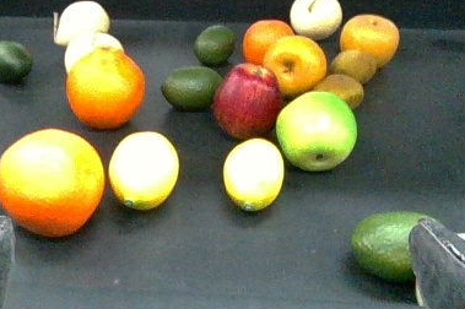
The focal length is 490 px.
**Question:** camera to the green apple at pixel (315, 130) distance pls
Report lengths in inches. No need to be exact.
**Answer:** The green apple at pixel (315, 130) sits about 20 in away.

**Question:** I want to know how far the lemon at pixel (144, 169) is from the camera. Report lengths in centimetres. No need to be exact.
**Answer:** Roughly 47 cm.

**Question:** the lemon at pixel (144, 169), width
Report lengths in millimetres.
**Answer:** 71 mm wide.

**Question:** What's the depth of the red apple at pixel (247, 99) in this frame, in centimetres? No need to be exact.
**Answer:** Close to 58 cm.

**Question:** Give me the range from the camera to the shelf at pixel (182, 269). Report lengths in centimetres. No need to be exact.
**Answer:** 43 cm.

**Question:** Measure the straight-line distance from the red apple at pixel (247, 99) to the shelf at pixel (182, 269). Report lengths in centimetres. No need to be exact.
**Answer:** Roughly 23 cm.

